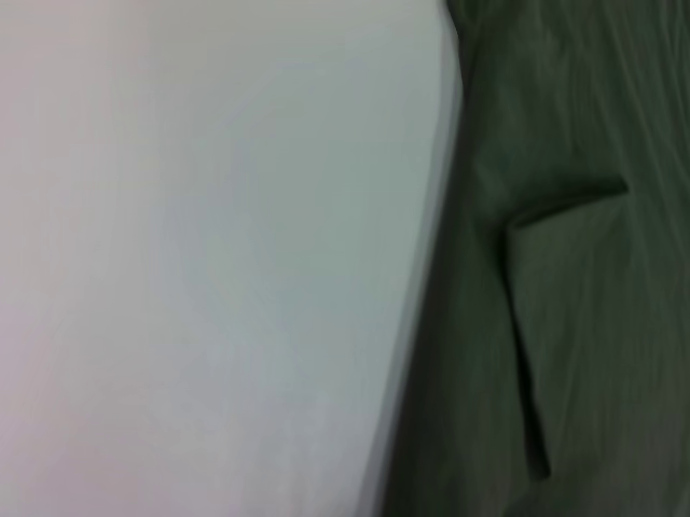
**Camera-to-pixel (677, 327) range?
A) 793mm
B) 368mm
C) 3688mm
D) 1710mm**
B

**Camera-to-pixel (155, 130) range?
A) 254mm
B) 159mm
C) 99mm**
B

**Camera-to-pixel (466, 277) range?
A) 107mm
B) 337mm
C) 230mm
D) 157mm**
C

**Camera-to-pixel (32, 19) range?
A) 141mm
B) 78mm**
A

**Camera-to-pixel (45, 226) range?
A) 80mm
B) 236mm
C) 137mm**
C

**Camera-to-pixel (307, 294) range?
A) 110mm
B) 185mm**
B

